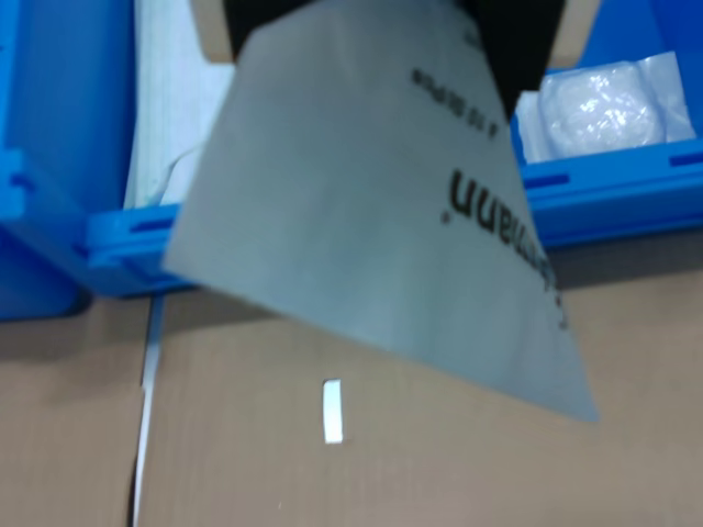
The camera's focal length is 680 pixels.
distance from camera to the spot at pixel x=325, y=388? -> From the viewpoint of this photo, the spot at pixel x=325, y=388 is 12 inches away.
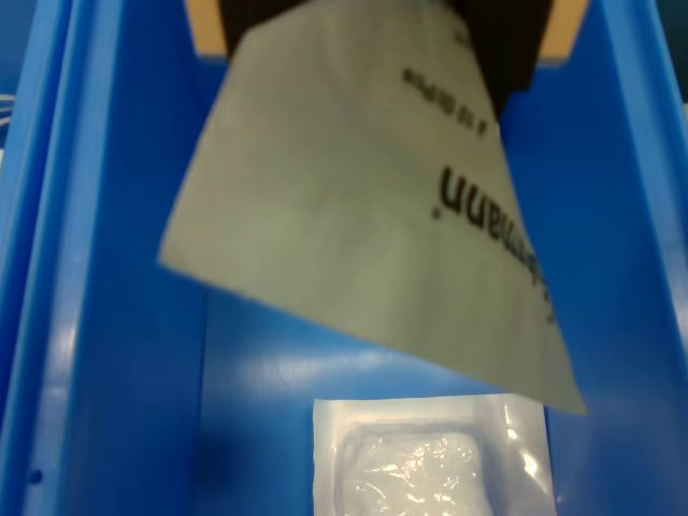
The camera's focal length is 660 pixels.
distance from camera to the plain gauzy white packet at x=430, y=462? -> From the viewpoint of this photo, the plain gauzy white packet at x=430, y=462 is 9 inches away.
